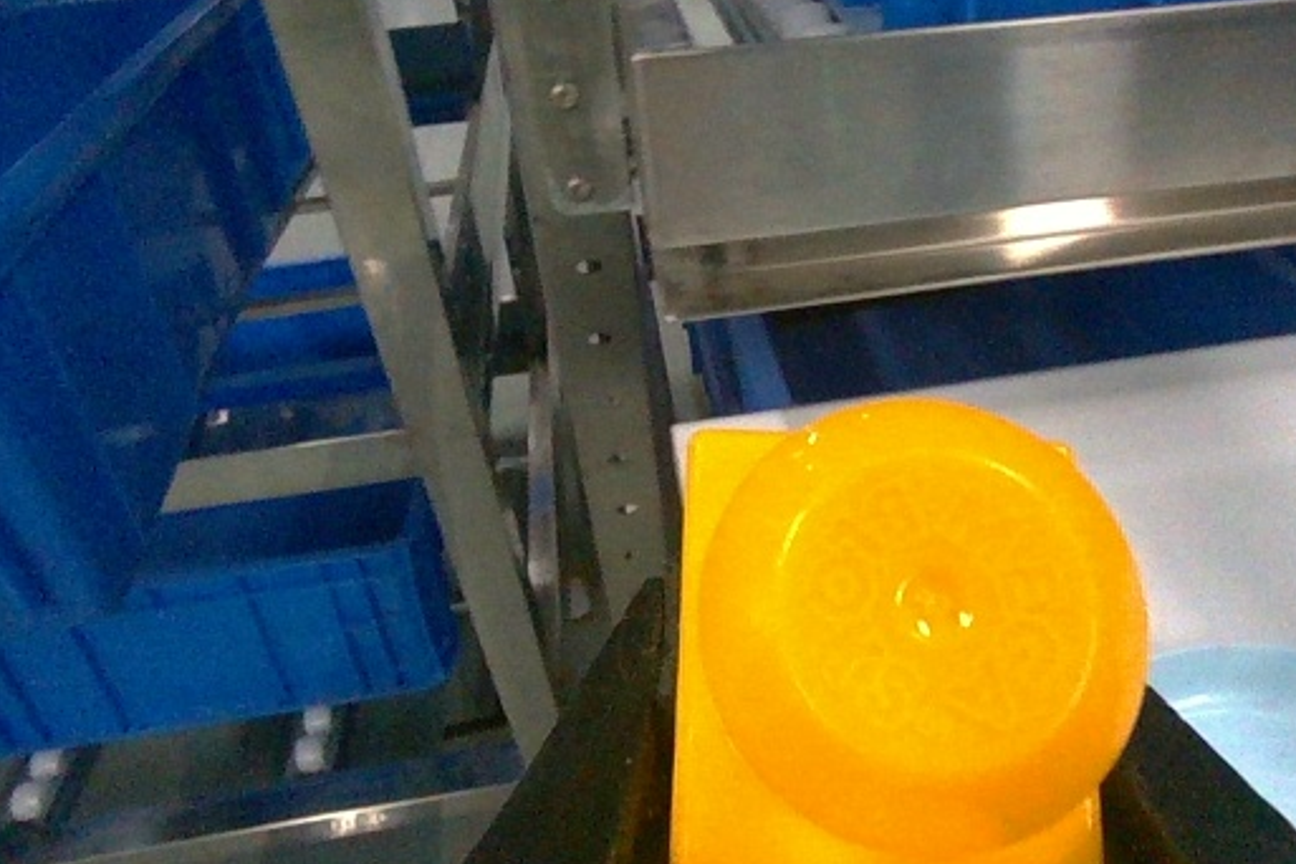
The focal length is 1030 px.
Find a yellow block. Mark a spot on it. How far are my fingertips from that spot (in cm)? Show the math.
Where the fingertips would meet: at (834, 626), depth ~ 10.0 cm
Yellow block: at (915, 632), depth ~ 6.4 cm
Ahead = object depth - fingertip depth = 6.4 - 10.0 = -3.6 cm
Right of the fingertips ~ 0.2 cm
Down from the fingertips ~ -0.8 cm
Straight-line distance = sqrt(ahead**2 + right**2 + down**2) = sqrt((-3.6)**2 + 0.2**2 + (-0.8)**2) = 3.7 cm
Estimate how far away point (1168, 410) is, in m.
0.46
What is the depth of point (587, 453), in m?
0.63
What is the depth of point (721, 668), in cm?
6.7
